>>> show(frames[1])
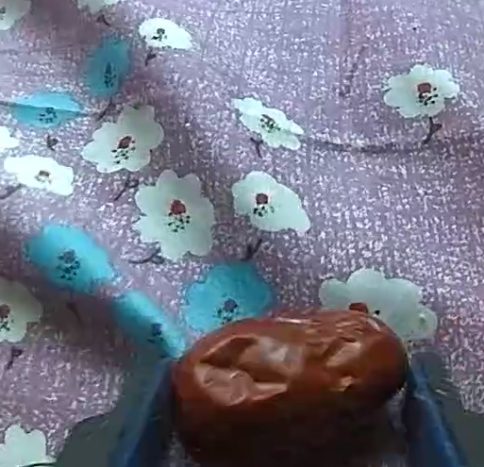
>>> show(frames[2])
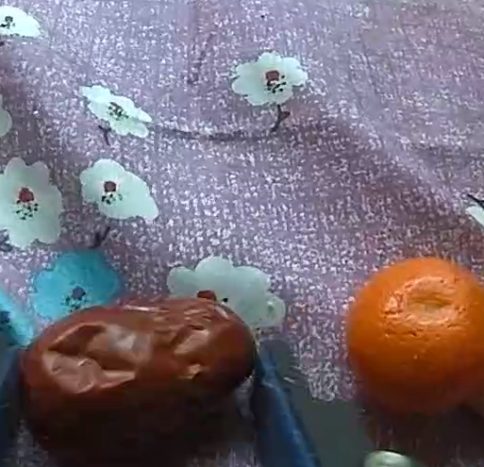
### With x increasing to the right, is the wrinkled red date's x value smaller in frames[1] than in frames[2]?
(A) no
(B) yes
A

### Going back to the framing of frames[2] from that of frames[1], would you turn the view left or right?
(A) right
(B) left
A

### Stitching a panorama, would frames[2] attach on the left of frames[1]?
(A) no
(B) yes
A

